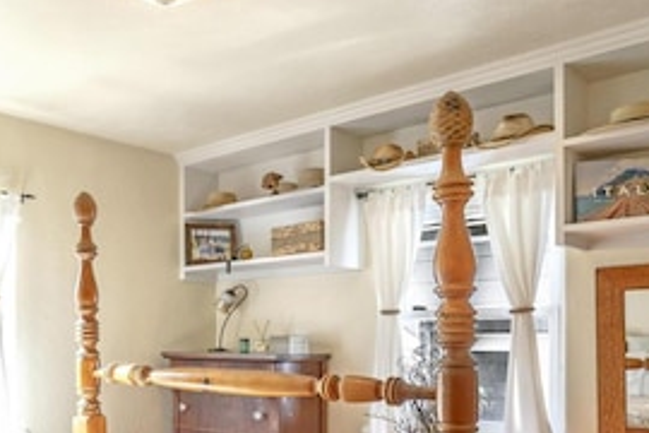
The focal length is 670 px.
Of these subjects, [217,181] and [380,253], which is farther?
[217,181]

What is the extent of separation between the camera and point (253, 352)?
150 inches

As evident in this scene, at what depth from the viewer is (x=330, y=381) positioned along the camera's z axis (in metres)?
1.83

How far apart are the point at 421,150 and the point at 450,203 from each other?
1.58 meters

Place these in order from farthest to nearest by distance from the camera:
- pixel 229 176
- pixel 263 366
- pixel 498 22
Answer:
pixel 229 176, pixel 263 366, pixel 498 22

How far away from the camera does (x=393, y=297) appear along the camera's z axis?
11.5 ft

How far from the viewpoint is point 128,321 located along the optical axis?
3768 millimetres

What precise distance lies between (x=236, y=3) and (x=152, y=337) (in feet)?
7.11

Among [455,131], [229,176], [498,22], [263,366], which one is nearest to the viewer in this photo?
[455,131]

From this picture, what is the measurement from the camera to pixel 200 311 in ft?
13.9

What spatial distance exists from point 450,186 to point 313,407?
74.8 inches

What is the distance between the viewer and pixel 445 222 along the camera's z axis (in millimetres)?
1825

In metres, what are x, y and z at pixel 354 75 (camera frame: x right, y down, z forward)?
(0.10, -0.60, 3.21)

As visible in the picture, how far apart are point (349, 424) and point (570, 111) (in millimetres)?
1793

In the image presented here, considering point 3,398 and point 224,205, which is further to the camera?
point 224,205

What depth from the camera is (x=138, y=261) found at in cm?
389

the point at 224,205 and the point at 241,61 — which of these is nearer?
the point at 241,61

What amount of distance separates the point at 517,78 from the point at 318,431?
186 centimetres

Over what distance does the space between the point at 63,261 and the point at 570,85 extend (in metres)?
2.50

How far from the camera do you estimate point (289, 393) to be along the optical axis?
1925 mm

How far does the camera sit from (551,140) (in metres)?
3.06

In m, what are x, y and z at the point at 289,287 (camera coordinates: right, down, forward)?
(-0.22, 0.43, 3.98)

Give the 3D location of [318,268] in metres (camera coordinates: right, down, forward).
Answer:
(-0.05, 0.30, 3.74)
